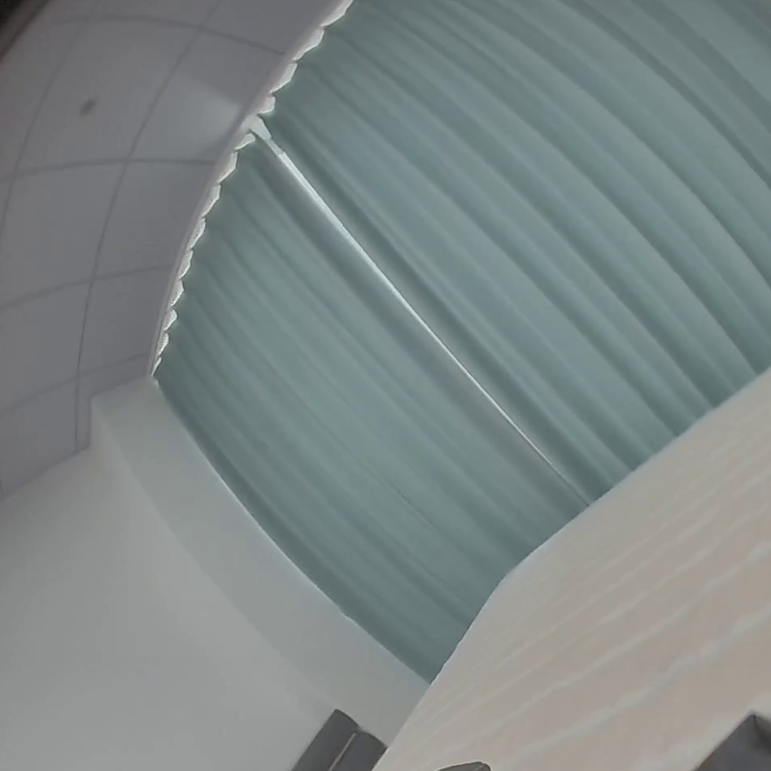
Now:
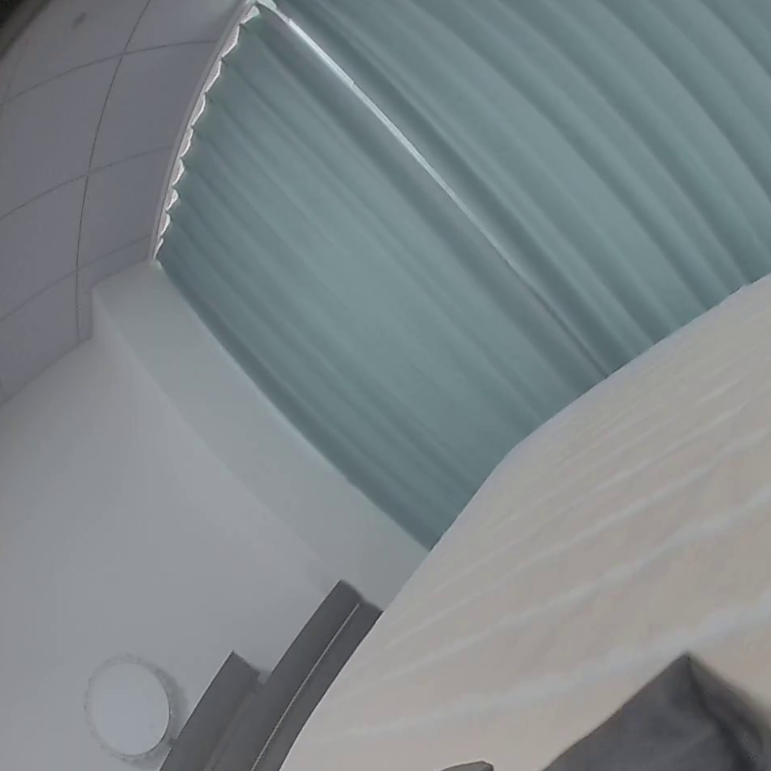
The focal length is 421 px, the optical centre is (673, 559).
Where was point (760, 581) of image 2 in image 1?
[747, 695]
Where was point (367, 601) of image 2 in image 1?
[363, 730]
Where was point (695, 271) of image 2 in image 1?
[663, 401]
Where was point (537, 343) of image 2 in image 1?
[523, 476]
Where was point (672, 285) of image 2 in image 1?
[643, 416]
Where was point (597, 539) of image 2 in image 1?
[609, 669]
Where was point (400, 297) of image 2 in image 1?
[392, 435]
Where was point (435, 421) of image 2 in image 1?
[428, 552]
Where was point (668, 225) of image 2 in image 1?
[635, 361]
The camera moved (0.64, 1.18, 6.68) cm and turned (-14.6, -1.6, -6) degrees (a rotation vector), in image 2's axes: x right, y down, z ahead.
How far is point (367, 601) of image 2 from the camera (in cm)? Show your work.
In image 1: (363, 730)
Lens distortion: too large to triangulate
Estimated depth ~ 196.5 cm
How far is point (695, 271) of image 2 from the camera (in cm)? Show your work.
In image 1: (663, 401)
Lens distortion: too large to triangulate
Estimated depth ~ 118.1 cm
